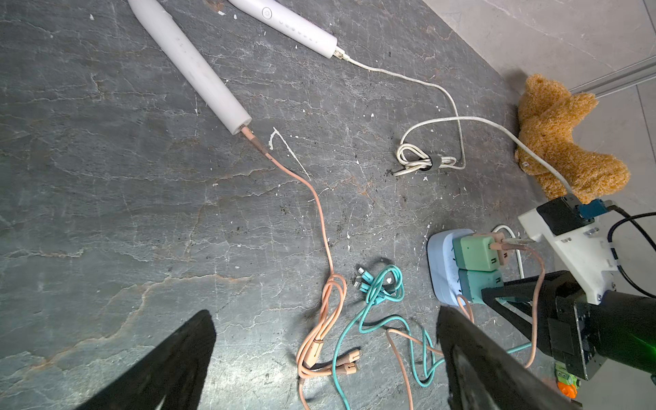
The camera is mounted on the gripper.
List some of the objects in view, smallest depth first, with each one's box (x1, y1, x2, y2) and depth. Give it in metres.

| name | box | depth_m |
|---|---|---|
| white cylindrical device | [128, 0, 252, 135] | 0.197 |
| orange charging cable | [241, 127, 359, 410] | 0.222 |
| white cylindrical device | [229, 0, 337, 58] | 0.255 |
| teal charging cable | [332, 264, 532, 410] | 0.301 |
| green charger plug | [453, 235, 501, 272] | 0.305 |
| brown teddy bear | [515, 74, 630, 204] | 0.502 |

